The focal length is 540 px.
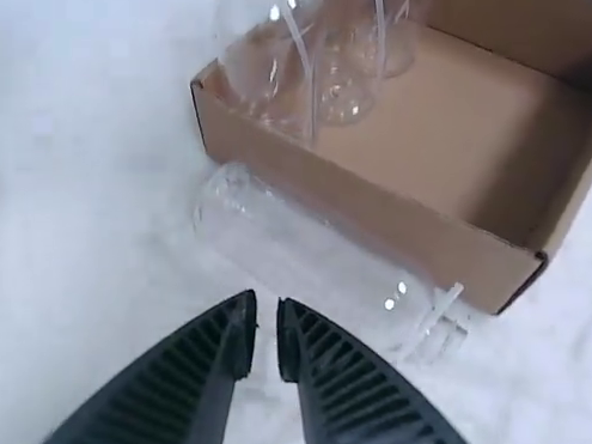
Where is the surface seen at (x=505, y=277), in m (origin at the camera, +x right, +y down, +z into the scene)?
(0.084, 0.022, 0.217)

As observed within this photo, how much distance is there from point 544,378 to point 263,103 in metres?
0.173

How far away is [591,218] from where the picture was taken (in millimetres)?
280

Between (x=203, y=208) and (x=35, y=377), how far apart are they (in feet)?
0.349

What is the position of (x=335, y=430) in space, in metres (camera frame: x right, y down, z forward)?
(0.006, 0.034, 0.087)

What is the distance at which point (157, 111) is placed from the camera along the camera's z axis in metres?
0.308

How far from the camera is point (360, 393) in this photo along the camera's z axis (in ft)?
0.318

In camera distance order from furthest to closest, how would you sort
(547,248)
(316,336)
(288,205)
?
(288,205)
(547,248)
(316,336)

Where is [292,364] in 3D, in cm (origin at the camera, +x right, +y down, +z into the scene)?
(-0.1, 3.2, 12.2)

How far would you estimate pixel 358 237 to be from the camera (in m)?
0.264

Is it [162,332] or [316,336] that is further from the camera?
[162,332]

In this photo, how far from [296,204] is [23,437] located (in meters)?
0.156

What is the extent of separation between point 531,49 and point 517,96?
1.12 inches

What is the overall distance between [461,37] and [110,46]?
0.218 meters

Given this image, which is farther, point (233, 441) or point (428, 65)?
point (428, 65)

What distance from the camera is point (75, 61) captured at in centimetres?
32.7

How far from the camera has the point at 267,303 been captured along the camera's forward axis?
0.808 ft

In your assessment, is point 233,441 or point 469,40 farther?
point 469,40

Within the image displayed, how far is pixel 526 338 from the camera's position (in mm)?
242

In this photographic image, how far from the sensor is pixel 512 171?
29.0 cm

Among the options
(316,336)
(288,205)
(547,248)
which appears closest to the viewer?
(316,336)

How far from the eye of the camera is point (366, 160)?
29.1 cm
